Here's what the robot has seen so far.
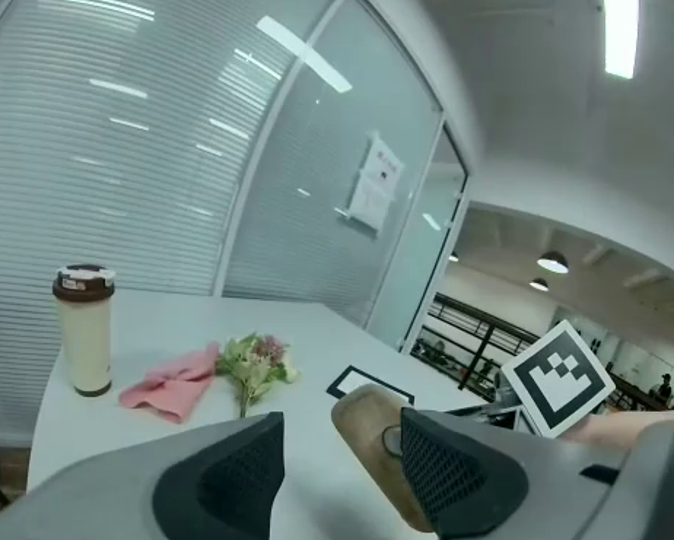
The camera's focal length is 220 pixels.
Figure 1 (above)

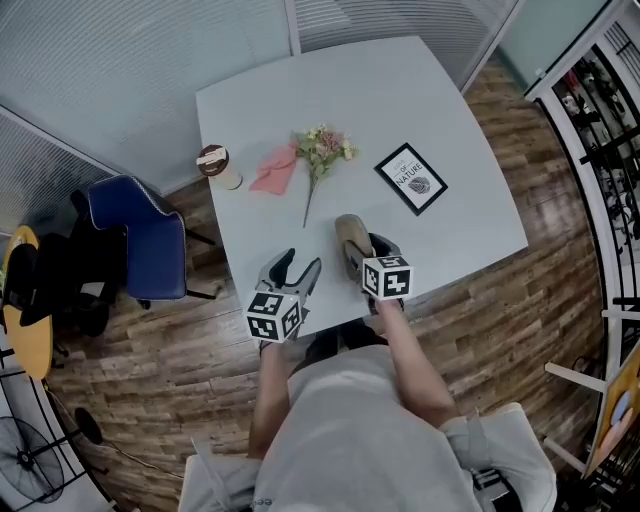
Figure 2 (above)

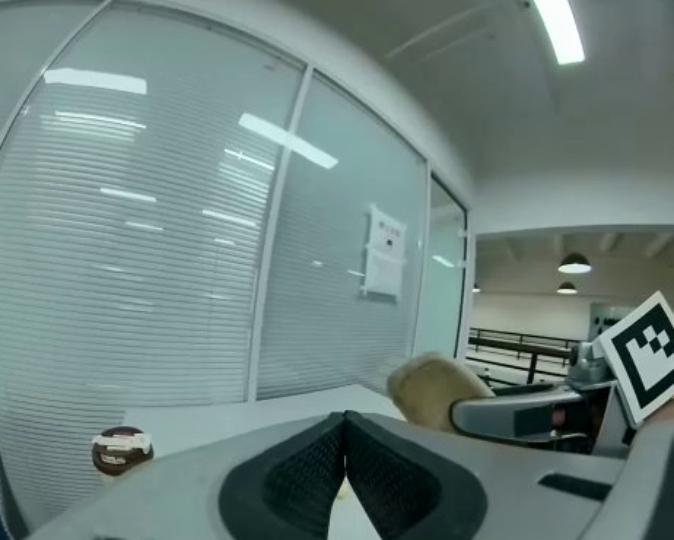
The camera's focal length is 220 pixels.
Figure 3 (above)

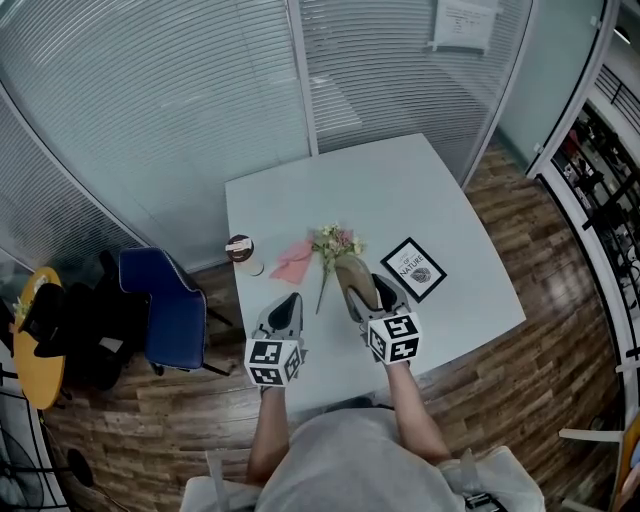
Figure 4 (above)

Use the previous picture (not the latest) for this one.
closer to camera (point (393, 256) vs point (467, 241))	Point (393, 256)
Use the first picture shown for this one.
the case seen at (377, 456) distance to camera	16 centimetres
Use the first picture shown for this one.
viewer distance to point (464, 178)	217 centimetres
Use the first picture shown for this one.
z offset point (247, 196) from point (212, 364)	45 centimetres
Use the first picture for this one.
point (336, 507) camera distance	19 centimetres
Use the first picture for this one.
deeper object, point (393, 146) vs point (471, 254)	Point (471, 254)
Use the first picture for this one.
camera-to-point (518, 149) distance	196 centimetres
